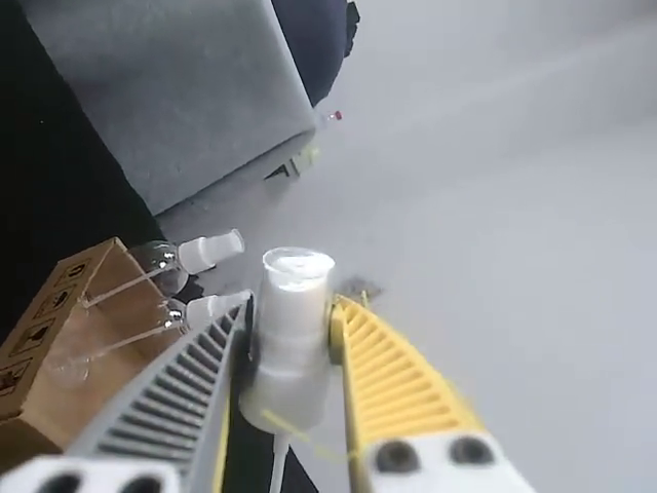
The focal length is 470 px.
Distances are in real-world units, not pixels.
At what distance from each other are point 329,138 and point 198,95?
1261mm

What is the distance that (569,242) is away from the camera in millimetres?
1196

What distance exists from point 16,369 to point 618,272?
1.192 m

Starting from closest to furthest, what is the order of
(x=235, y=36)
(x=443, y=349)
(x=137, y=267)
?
1. (x=137, y=267)
2. (x=235, y=36)
3. (x=443, y=349)

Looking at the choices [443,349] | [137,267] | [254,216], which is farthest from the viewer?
[254,216]

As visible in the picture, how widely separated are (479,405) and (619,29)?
1445 mm

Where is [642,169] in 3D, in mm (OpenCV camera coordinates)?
(894, -200, 1281)

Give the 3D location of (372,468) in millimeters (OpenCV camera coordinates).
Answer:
(9, 37, 76)

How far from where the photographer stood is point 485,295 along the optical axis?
46.83 inches

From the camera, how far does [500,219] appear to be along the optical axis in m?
1.362

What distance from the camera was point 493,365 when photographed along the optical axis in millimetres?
1052

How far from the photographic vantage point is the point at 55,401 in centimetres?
32.0

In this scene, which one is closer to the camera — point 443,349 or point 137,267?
point 137,267

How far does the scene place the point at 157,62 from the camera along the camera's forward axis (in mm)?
615

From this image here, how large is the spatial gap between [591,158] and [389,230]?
631 millimetres

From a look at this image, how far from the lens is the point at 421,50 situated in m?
1.748

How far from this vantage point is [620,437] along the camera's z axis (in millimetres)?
853

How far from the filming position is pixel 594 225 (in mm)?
1205

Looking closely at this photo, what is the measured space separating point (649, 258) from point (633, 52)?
35.78 inches

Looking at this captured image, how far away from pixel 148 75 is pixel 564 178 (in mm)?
1217

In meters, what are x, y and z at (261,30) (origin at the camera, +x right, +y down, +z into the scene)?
(-0.072, -0.277, 0.611)

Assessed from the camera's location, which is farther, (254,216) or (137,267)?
(254,216)

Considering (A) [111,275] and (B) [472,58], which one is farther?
(B) [472,58]
